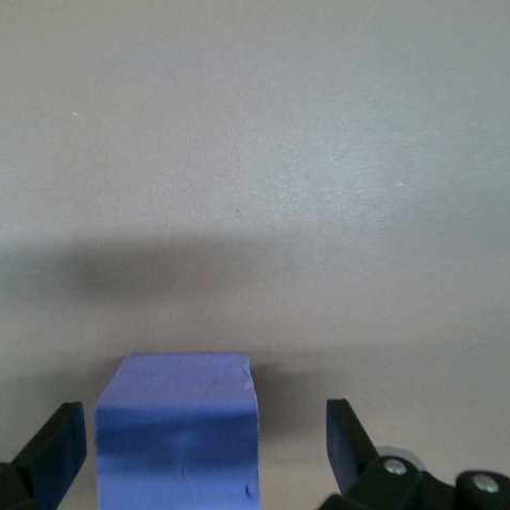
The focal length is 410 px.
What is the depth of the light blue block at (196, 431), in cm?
14.5
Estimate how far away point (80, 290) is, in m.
0.198
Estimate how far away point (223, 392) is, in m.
0.160
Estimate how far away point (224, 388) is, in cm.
16.5
